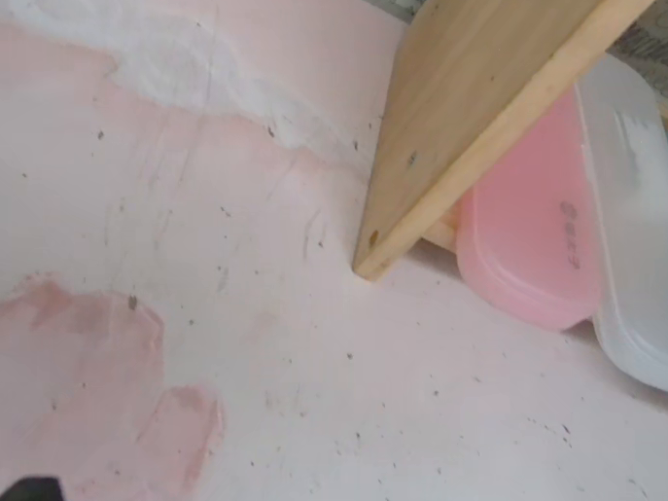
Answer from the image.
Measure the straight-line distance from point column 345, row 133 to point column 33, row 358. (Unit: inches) 8.4 in
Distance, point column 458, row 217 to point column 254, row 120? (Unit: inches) 5.5 in
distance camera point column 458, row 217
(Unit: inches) 12.6 in
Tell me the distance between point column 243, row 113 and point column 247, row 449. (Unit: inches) 6.9 in
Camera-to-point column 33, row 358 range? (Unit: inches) 11.1 in
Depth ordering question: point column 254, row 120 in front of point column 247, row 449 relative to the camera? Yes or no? no
